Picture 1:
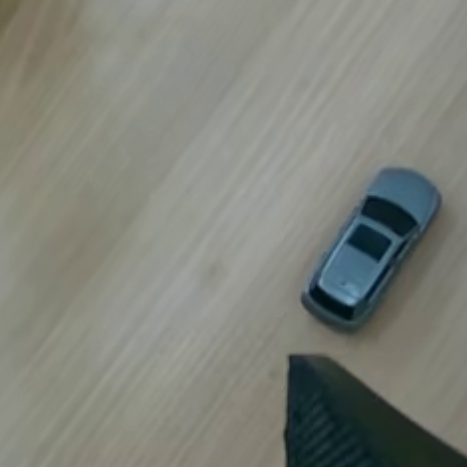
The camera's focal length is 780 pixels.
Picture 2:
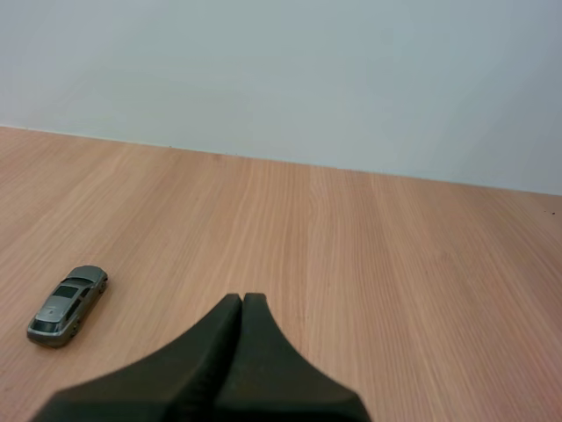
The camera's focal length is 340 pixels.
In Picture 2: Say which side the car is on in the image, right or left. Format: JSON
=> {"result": "left"}
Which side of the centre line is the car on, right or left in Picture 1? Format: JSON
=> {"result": "right"}
